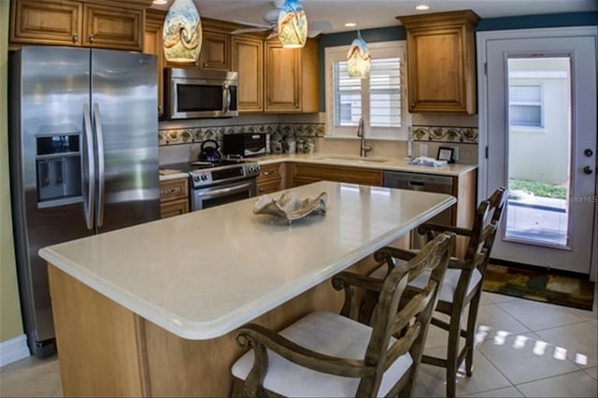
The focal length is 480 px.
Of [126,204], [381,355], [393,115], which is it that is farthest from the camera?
[393,115]

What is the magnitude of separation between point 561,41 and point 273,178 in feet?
9.21

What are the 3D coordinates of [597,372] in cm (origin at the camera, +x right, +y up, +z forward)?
(167, -97, 270)

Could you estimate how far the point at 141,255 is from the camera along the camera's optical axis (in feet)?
5.55

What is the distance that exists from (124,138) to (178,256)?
1.77 meters

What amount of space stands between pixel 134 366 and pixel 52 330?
1852 mm

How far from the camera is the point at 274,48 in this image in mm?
5047

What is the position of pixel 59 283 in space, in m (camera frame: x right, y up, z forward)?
(-0.87, -0.31, 1.76)

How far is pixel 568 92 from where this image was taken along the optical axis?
4059 millimetres

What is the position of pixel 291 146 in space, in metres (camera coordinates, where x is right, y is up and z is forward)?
(-0.09, 0.60, 5.49)

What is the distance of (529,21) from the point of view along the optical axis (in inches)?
164

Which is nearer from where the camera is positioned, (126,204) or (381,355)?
(381,355)

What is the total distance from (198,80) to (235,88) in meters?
0.46

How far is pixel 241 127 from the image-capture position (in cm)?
531

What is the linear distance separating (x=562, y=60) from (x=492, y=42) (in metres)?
0.59

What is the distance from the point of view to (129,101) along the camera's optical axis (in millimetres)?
3164

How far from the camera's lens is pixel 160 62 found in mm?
4035

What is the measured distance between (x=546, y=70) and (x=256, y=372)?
152 inches

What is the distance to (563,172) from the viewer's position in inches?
164

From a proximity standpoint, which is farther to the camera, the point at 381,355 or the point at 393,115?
the point at 393,115

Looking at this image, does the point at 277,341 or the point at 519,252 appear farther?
the point at 519,252

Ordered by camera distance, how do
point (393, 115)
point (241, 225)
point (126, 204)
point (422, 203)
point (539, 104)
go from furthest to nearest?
1. point (393, 115)
2. point (539, 104)
3. point (126, 204)
4. point (422, 203)
5. point (241, 225)

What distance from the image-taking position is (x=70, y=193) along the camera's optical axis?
9.68 ft
